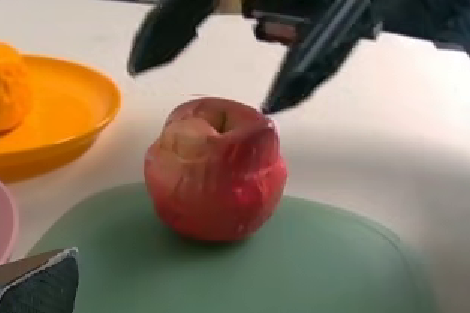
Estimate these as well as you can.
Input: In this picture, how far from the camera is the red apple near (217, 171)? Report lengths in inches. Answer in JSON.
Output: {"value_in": 11.5}
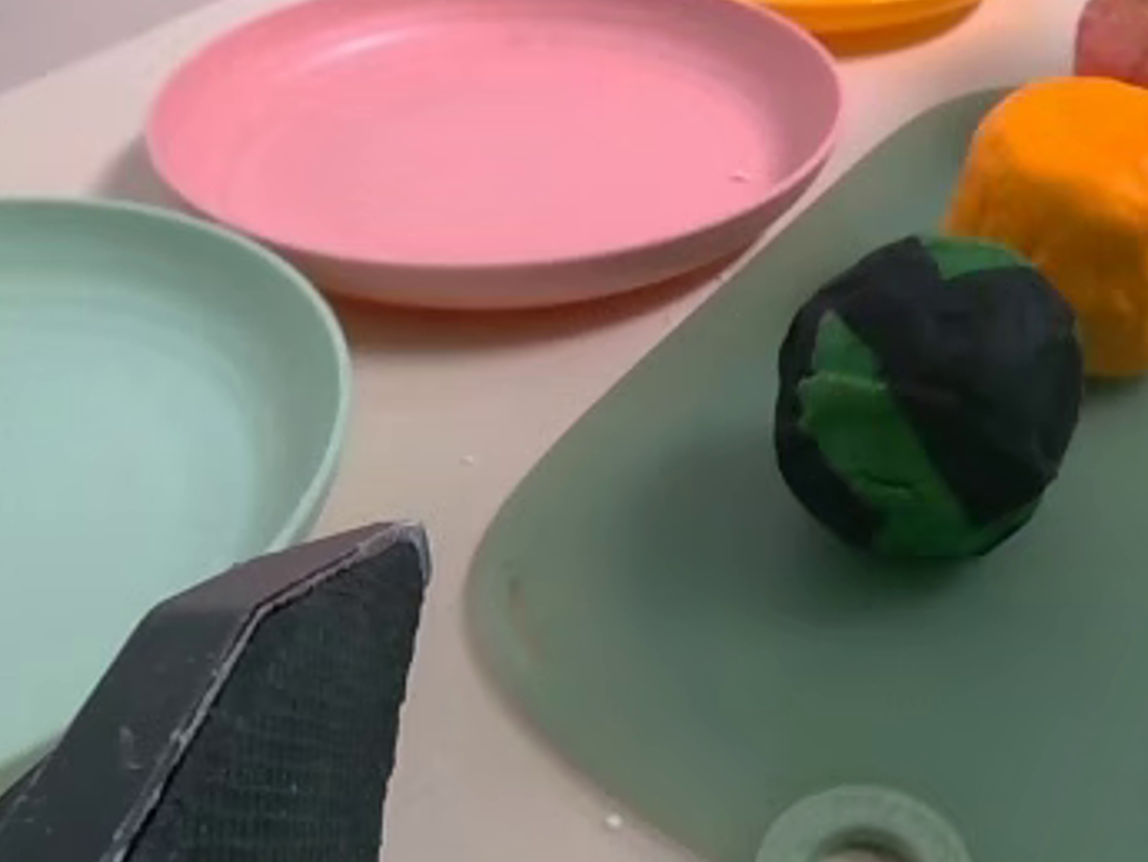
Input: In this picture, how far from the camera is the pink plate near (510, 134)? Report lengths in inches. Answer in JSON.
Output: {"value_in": 15.2}
